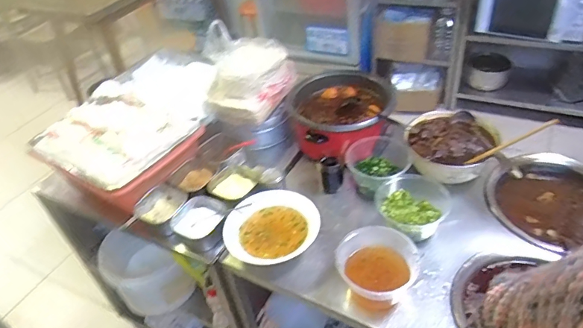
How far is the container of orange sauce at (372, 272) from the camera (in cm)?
78.8
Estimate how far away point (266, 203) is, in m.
0.860
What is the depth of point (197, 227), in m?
0.903
